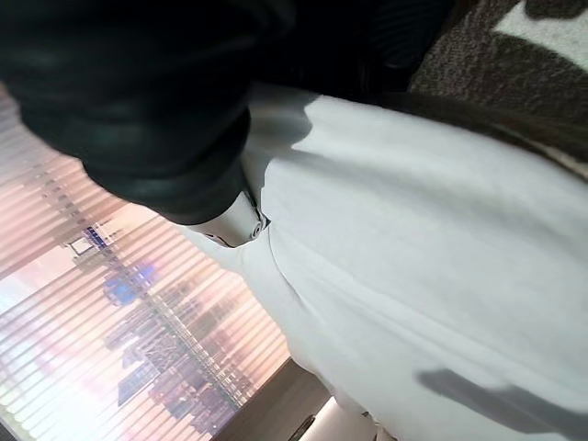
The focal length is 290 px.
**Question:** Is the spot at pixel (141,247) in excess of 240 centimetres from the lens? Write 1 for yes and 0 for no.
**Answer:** 0

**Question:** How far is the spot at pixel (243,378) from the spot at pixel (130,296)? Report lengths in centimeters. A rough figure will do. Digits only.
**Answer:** 56

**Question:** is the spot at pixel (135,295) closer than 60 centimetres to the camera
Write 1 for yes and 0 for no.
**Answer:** 0

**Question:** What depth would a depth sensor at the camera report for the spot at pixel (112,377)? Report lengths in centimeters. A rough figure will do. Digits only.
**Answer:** 102

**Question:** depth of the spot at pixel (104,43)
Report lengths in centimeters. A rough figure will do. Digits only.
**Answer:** 10

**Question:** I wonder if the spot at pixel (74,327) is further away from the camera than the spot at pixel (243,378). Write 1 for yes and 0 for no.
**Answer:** 0

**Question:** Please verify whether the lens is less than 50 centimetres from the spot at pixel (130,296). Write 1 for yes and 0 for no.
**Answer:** 0

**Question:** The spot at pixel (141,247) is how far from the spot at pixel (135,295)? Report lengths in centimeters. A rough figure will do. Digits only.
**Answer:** 18

